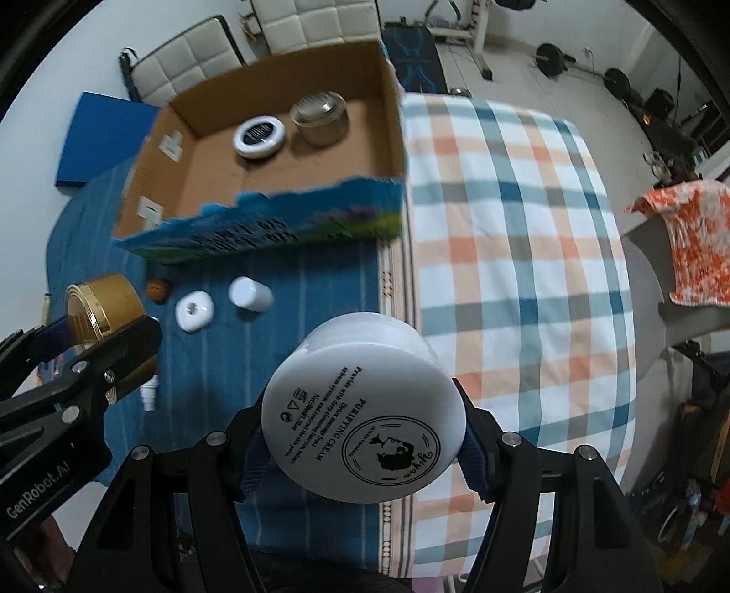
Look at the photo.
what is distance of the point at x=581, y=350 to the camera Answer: 25.3 centimeters.
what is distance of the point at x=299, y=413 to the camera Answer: 7.7 centimeters.
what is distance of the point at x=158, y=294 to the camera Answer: 31.3 centimeters.
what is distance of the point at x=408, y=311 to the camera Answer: 28.5 centimeters.
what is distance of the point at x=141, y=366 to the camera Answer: 9.7 centimeters.
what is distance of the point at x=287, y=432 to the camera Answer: 7.9 centimeters.
